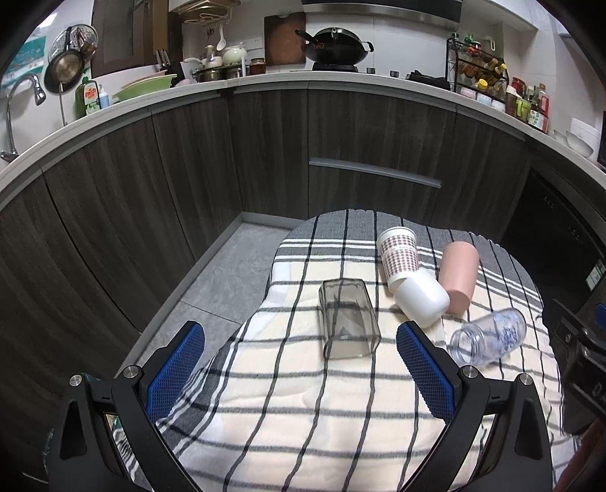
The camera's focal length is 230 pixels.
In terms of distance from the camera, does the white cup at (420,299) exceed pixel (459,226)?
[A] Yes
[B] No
[B]
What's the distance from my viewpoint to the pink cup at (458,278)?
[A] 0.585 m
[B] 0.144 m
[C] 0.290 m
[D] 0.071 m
[C]
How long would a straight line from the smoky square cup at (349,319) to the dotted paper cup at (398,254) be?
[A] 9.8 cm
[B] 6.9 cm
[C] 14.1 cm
[C]
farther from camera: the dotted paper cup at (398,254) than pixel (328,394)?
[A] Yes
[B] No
[A]
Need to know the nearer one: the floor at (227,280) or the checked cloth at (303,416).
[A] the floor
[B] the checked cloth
[B]
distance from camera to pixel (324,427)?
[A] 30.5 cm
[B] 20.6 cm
[B]
